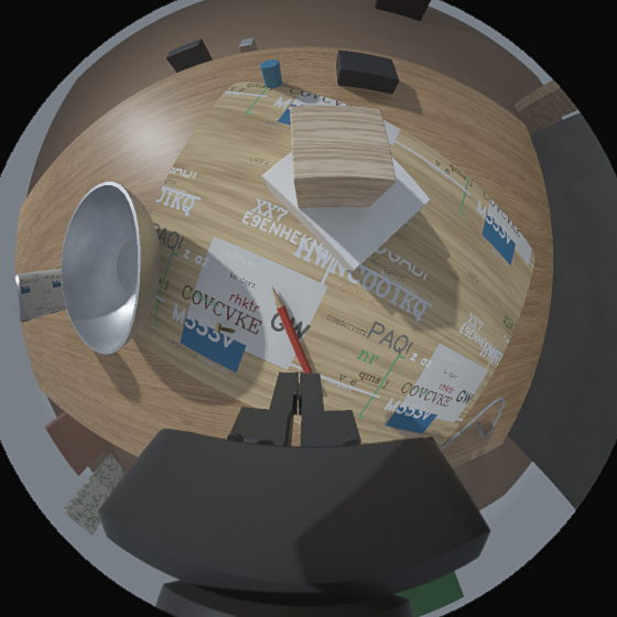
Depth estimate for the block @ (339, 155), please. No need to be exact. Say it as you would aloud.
eighty-four millimetres
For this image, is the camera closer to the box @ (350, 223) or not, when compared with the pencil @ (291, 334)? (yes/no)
yes
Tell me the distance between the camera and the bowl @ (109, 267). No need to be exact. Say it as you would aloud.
one hundred seventy-four millimetres
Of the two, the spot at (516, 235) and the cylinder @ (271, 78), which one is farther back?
the spot at (516, 235)
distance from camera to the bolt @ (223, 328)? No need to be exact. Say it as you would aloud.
one hundred eighty-nine millimetres
